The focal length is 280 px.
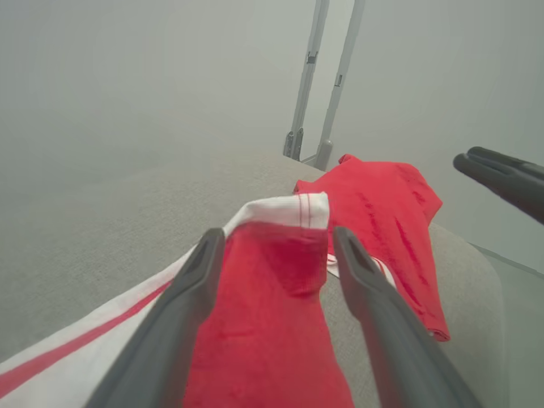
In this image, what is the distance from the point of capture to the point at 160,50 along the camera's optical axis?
23.75 inches

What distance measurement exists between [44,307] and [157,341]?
197 mm

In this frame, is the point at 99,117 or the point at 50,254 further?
the point at 99,117

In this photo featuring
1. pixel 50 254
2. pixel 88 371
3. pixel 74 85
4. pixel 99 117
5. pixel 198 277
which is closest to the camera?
pixel 198 277

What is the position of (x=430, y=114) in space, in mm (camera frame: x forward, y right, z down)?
(844, 489, -277)

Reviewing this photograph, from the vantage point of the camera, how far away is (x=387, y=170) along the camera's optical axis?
1.199 ft

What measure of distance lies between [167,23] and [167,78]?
0.352 ft

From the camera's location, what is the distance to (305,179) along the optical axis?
0.451m

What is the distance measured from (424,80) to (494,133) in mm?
259

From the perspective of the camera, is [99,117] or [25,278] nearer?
[25,278]

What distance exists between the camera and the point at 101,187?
0.351 metres

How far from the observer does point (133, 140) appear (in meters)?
0.649

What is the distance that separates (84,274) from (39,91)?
1.436 feet

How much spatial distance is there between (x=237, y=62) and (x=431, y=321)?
0.754 metres

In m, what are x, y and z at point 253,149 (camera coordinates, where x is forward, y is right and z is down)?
(0.536, -0.036, -0.102)

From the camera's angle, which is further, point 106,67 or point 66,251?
point 106,67

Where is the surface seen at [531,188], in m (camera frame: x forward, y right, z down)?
(0.129, 0.127, -0.008)

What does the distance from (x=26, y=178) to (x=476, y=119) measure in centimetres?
111.7

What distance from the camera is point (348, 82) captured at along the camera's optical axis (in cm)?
91.5

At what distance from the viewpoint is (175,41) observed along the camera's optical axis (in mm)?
617

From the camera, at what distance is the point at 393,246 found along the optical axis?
0.271 metres

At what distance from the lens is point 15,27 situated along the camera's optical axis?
42.4cm

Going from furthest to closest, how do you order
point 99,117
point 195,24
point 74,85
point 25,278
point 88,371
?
point 195,24 > point 99,117 > point 74,85 > point 25,278 > point 88,371
